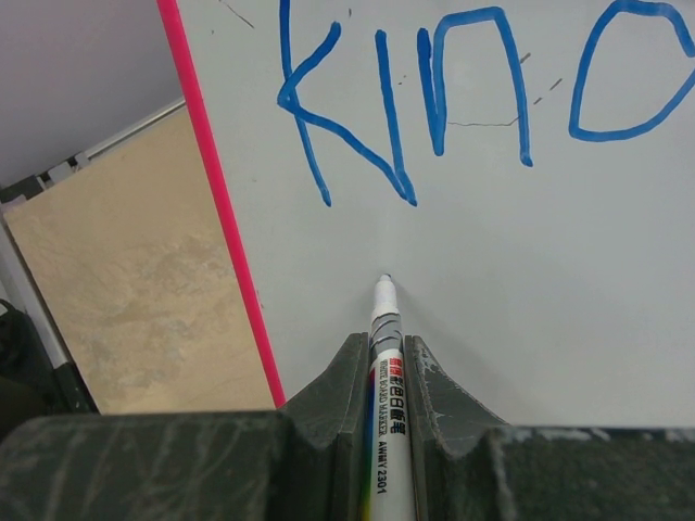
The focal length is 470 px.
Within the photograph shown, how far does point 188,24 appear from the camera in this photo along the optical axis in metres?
0.147

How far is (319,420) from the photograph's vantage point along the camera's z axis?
0.080m

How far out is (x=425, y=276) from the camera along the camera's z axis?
18.1cm

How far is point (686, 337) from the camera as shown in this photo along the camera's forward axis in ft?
0.619

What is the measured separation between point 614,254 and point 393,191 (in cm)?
8.9

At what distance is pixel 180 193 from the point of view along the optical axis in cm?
44.9

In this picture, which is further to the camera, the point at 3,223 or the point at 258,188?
the point at 3,223

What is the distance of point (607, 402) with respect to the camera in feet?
0.679

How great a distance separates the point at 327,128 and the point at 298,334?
8.6 centimetres

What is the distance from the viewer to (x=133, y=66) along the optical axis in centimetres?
51.4

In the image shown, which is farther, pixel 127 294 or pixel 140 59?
pixel 140 59

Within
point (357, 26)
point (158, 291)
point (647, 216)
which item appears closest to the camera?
point (357, 26)

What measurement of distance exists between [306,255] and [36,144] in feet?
1.520

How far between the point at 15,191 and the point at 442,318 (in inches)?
19.34

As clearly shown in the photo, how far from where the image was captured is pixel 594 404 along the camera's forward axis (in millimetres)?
208

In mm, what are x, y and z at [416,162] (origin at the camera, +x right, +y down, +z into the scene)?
(24, -34, 160)

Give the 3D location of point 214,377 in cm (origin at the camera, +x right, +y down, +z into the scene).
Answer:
(-9.5, 8.5, 35.2)

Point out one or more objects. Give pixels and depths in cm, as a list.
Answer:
- white marker (387, 331): 13.8 cm
- blue letters (440, 103): 15.1 cm
- bare board (599, 282): 17.9 cm
